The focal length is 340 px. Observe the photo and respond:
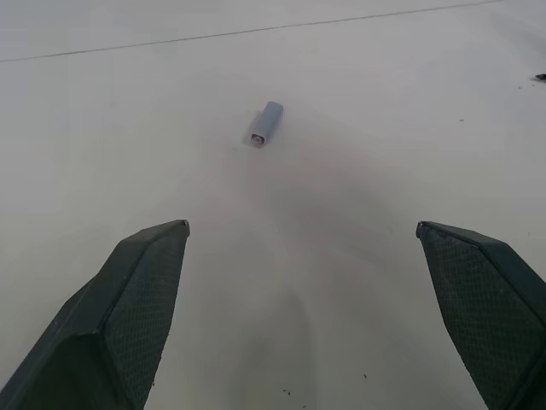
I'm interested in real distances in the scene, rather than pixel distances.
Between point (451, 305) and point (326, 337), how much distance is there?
0.191ft

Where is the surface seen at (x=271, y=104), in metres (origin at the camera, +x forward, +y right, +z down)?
(0.210, -0.001, -0.063)

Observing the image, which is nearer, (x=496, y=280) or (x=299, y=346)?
(x=496, y=280)

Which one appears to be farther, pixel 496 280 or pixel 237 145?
pixel 237 145

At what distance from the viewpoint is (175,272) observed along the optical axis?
0.091 meters

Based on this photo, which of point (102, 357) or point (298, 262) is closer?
point (102, 357)

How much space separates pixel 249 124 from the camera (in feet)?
0.664

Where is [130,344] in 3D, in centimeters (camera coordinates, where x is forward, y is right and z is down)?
(6.3, -2.7, 2.6)

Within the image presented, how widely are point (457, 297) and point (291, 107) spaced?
0.165 metres

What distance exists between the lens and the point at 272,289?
0.456ft

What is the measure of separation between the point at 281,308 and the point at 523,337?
0.087 m

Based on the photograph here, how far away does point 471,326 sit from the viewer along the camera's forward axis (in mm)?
75

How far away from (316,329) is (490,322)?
0.073 metres

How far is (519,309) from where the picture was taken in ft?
0.200

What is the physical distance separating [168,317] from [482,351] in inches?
2.82

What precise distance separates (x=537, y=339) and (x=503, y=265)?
1.5 centimetres

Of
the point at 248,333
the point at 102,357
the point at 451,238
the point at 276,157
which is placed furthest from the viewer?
the point at 276,157

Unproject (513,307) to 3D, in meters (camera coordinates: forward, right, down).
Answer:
(0.063, 0.045, 0.019)

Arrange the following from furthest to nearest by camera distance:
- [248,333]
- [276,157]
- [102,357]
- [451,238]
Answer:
[276,157], [248,333], [451,238], [102,357]

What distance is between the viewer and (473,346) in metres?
0.073

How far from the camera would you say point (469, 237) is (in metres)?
0.078

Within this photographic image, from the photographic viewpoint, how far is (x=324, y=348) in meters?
0.127

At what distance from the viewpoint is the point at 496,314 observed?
67 mm
